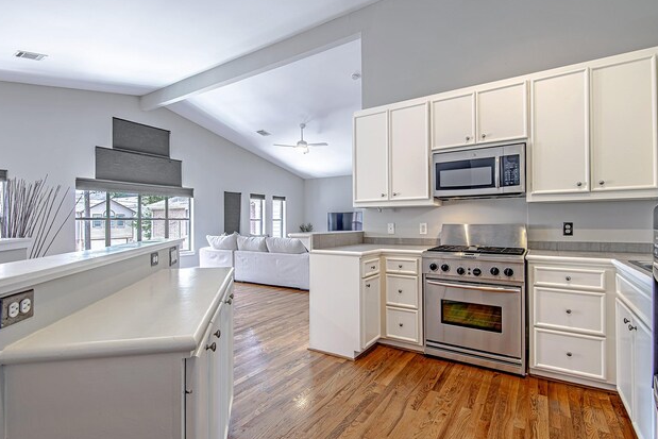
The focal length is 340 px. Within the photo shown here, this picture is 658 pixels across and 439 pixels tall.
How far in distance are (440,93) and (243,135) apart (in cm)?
581

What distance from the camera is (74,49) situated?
400cm

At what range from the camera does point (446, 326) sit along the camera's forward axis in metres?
2.71

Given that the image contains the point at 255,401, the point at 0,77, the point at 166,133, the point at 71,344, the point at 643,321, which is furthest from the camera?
the point at 166,133

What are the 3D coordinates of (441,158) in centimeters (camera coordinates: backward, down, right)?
(-293, -53, 98)

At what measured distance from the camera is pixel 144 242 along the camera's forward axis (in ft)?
7.09

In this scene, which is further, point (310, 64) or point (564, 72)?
point (310, 64)

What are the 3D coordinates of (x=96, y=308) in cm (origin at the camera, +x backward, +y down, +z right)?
(-125, 33, -87)

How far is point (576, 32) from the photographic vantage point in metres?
2.69

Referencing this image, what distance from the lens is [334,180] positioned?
415 inches

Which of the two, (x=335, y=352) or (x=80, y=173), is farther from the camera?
(x=80, y=173)

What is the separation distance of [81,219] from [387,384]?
585 centimetres

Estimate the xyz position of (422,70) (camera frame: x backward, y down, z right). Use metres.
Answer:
(-3.36, -1.48, 0.93)

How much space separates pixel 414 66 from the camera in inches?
134

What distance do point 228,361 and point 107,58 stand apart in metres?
4.51

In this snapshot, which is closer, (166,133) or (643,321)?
(643,321)

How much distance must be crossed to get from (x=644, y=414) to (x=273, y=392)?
198cm

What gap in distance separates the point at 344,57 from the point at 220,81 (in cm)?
186

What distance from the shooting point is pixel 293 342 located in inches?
126

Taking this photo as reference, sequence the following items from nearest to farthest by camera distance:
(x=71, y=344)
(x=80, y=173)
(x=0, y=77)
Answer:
1. (x=71, y=344)
2. (x=0, y=77)
3. (x=80, y=173)

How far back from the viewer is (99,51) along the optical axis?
4110 mm

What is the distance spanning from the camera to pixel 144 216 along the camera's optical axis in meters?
6.75

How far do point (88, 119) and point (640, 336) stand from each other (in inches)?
286
